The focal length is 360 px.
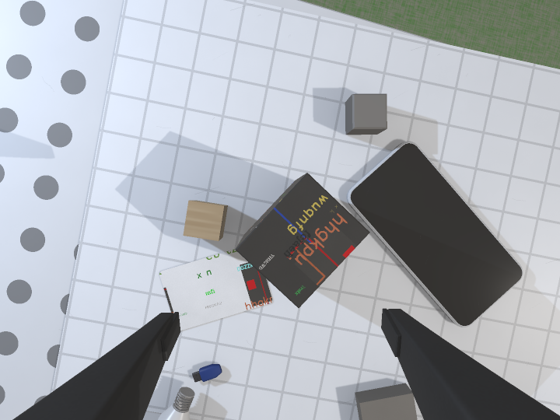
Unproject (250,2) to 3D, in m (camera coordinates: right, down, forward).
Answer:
(-0.025, -0.175, 0.304)

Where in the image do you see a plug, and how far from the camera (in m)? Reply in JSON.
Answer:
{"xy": [207, 372], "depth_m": 0.305}

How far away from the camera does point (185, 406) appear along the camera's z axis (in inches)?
11.54

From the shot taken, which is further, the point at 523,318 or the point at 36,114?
the point at 523,318

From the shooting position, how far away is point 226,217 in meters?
0.31

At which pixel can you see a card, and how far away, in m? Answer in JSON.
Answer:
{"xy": [214, 288], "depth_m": 0.309}

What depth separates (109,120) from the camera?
11.89 inches

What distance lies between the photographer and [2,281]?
304 millimetres

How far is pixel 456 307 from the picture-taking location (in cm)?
31.0

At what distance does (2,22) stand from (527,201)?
47.2 cm

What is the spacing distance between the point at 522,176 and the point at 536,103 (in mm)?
64

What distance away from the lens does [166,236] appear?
1.007 feet

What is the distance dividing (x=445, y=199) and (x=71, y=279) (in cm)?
32.6

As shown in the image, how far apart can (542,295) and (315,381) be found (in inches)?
8.52

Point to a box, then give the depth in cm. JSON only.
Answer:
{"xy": [301, 239], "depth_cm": 21.6}

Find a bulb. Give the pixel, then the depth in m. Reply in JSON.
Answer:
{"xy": [180, 406], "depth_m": 0.291}

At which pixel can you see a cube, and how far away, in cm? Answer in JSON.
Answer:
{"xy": [365, 113], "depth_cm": 28.3}

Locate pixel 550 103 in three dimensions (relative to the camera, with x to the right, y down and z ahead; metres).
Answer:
(0.237, -0.093, 0.316)

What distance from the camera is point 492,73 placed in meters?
0.31

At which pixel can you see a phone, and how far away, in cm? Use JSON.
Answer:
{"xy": [435, 234], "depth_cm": 30.7}

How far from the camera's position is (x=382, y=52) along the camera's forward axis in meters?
0.31
